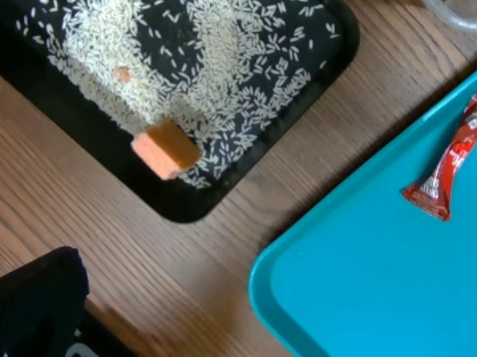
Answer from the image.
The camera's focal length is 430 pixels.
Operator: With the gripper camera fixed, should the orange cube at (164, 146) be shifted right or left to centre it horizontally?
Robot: Right
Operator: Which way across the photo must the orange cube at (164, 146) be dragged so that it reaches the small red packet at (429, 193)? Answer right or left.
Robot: Right
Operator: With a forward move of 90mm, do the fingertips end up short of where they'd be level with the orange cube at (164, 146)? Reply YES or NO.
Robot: YES
